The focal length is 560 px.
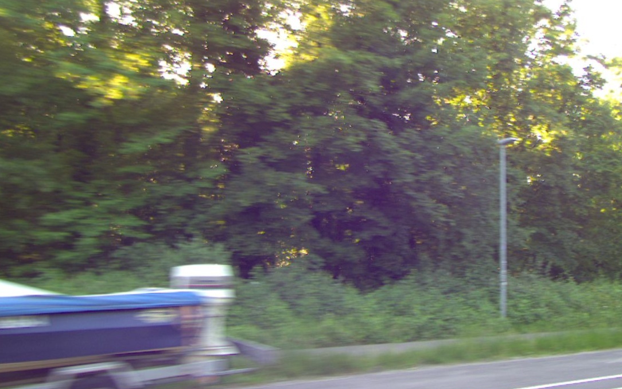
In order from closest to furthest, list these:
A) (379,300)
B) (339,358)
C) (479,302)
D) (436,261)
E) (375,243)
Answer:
1. (339,358)
2. (379,300)
3. (479,302)
4. (436,261)
5. (375,243)

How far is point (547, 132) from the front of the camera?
23.0m

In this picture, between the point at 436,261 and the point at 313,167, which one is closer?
the point at 436,261

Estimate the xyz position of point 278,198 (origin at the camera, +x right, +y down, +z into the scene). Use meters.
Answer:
(-1.06, 0.14, 18.74)

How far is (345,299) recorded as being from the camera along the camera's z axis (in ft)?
46.4

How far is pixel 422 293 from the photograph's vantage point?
49.5 feet

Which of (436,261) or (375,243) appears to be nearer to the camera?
(436,261)

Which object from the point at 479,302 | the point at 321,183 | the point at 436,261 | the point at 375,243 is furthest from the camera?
the point at 375,243

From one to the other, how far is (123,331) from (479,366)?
581cm

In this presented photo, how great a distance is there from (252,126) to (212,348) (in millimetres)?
11873

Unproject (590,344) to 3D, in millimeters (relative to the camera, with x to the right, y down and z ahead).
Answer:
(5868, 3002, 11376)

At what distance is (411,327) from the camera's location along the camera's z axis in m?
13.9

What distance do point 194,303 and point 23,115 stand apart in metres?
11.5

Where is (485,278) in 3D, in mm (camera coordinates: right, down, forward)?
(5790, 2663, 18300)

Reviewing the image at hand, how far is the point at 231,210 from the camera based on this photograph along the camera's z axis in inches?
660

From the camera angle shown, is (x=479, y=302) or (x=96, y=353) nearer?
(x=96, y=353)

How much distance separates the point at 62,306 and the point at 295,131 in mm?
11318

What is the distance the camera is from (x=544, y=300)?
681 inches

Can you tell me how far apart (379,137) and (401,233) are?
14.1ft

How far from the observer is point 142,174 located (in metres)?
18.2

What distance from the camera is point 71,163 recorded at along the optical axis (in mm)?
20134

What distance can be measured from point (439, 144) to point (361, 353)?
883 cm

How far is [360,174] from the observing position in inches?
681
